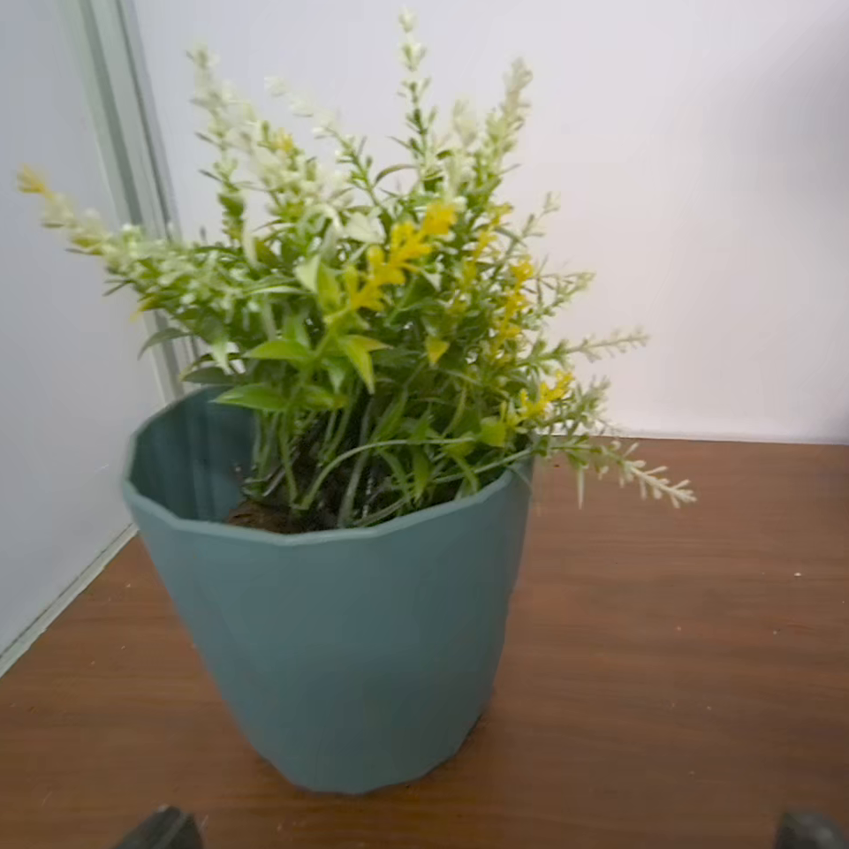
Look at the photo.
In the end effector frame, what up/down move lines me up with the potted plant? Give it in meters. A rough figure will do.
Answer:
0.01 m up
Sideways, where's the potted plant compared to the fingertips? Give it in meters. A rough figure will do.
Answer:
0.04 m to the left
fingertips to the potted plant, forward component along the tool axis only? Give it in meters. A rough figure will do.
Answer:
0.09 m
